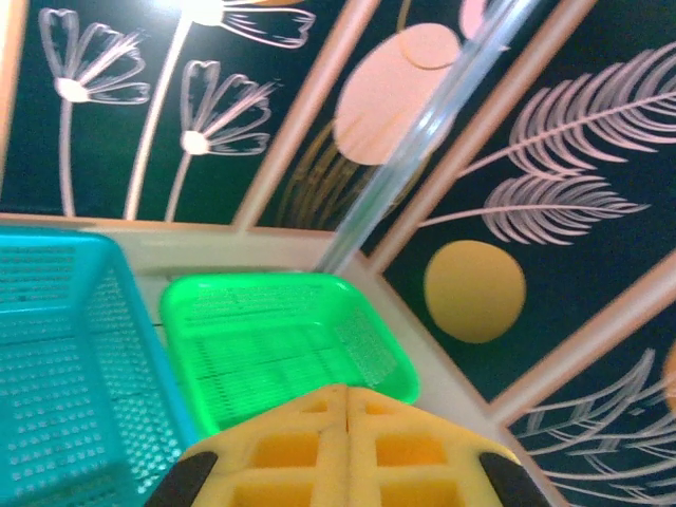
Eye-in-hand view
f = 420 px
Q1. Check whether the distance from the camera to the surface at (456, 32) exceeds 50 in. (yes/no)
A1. no

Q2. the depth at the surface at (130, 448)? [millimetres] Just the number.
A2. 441

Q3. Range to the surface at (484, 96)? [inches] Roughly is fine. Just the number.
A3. 27

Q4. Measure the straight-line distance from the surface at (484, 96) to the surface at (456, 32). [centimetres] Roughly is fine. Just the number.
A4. 11

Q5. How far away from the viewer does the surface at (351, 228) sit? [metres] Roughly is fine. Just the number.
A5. 0.86

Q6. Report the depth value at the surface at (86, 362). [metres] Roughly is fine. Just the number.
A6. 0.50

